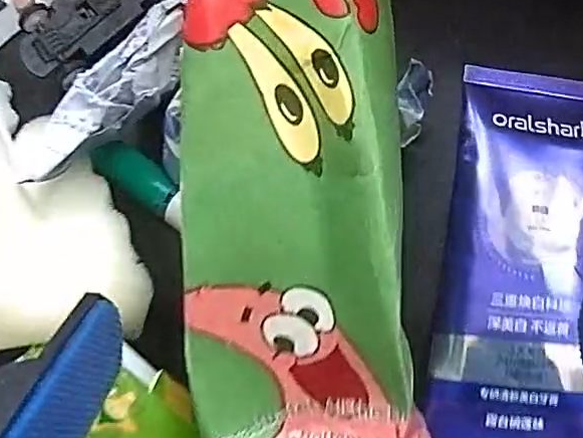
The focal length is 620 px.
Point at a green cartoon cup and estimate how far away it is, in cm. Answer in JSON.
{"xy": [300, 375], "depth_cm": 13.6}
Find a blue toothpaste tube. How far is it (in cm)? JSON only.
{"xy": [512, 406], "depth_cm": 15.5}
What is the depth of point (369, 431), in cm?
12.9
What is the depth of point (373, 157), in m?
0.132
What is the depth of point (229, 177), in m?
0.134
